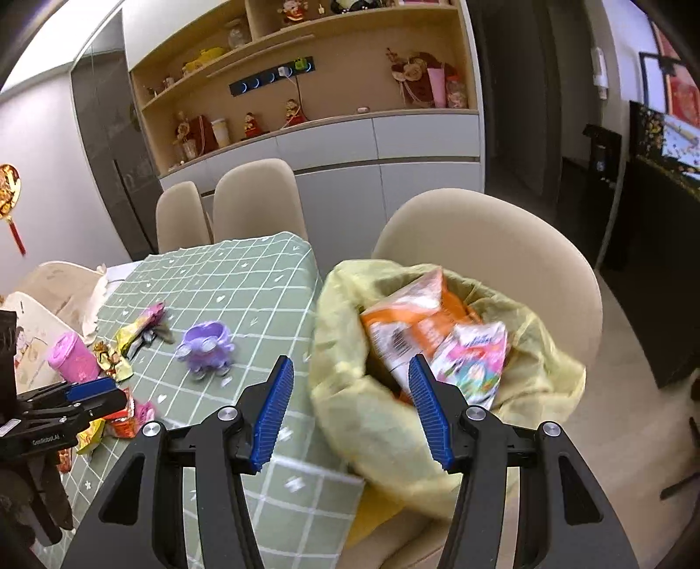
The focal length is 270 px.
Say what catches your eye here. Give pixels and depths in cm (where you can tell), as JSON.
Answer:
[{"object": "pink cup", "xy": [72, 357]}, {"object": "yellow trash bag", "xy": [386, 430], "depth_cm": 15.9}, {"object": "pink cartoon wrapper", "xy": [475, 359], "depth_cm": 22.2}, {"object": "green checked table", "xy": [245, 280], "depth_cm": 44.9}, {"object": "beige chair", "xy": [503, 237], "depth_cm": 27.8}, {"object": "orange packet", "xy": [420, 320], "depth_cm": 24.6}]

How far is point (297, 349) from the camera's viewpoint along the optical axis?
31.4 cm

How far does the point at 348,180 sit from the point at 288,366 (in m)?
1.088

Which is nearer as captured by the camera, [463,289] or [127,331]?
[463,289]

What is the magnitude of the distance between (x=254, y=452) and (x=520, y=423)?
0.190m

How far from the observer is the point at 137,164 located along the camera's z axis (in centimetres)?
116.7

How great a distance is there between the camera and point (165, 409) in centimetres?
26.0

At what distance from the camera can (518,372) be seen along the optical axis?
0.216m

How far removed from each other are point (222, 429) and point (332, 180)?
1.146 metres

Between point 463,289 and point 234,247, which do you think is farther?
point 234,247

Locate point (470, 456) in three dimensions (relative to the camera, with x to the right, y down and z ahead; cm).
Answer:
(3.3, 4.6, 6.0)

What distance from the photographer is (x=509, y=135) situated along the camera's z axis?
2440 mm

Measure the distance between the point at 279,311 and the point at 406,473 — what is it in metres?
0.280

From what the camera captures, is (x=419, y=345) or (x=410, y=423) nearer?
(x=410, y=423)

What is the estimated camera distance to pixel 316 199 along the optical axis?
3.781 ft

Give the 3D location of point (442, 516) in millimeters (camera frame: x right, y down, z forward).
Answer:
(65, 157, 134)

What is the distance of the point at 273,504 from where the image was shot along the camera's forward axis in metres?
0.174

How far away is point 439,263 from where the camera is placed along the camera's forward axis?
0.358 meters
